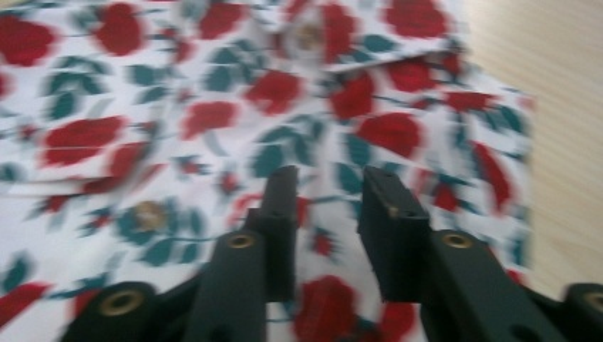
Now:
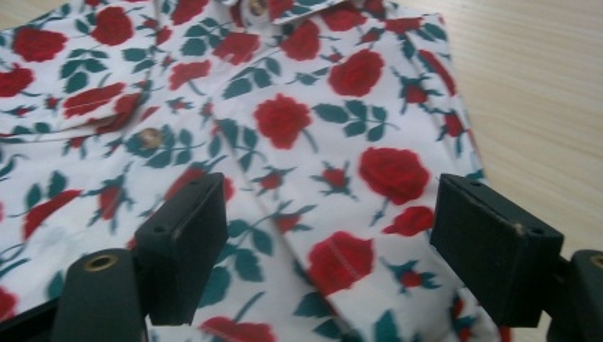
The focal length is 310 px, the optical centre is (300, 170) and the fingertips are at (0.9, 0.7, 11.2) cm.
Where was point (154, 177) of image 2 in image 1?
[149, 279]
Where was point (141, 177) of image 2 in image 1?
[132, 277]
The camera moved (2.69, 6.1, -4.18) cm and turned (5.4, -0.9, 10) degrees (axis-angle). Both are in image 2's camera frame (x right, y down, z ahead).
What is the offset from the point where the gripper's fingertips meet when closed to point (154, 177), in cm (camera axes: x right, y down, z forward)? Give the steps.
In image 1: (149, 279)
Lens distortion: small
Corrected for the turn = (149, 279) rotated by (-5.4, 0.9, -10) degrees = (173, 338)
Disparity in y = 338 - 177 = 161 px
Pixels from centre = 338 - 170 = 168 px
Depth = (focal length * move down - pixels from centre * move ahead) / disparity = (310 * 6.1 - 168 * (-4.18)) / 161 = (1891 - (-702.24)) / 161 = 2593.24 / 161 = 16.1 cm
Right of the camera = (x - centre x) * depth / focal length = (154 - 300) * 16.1 / 310 = -7.6 cm
Down from the camera = (y - centre y) * depth / focal length = (177 - 170) * 16.1 / 310 = 0.4 cm
Offset = (right, down, depth) - fingertips = (-7.6, 0.4, 16.1) - (0.9, 0.7, 11.2) = (-8.5, -0.3, 4.9) cm
Would closing now pinch that exact spot? no
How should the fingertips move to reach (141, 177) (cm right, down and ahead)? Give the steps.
In image 1: (132, 277)
Lens distortion: small
Corrected for the turn = (132, 277) rotated by (-5.4, 0.9, -10) degrees = (156, 338)
Disparity in y = 338 - 177 = 161 px
Pixels from centre = 338 - 170 = 168 px
Depth = (focal length * move down - pixels from centre * move ahead) / disparity = (310 * 6.1 - 168 * (-4.18)) / 161 = (1891 - (-702.24)) / 161 = 2593.24 / 161 = 16.1 cm
Right of the camera = (x - centre x) * depth / focal length = (141 - 300) * 16.1 / 310 = -8.3 cm
Down from the camera = (y - centre y) * depth / focal length = (177 - 170) * 16.1 / 310 = 0.4 cm
Offset = (right, down, depth) - fingertips = (-8.3, 0.4, 16.1) - (0.9, 0.7, 11.2) = (-9.2, -0.3, 4.9) cm
Would closing now pinch that exact spot? no
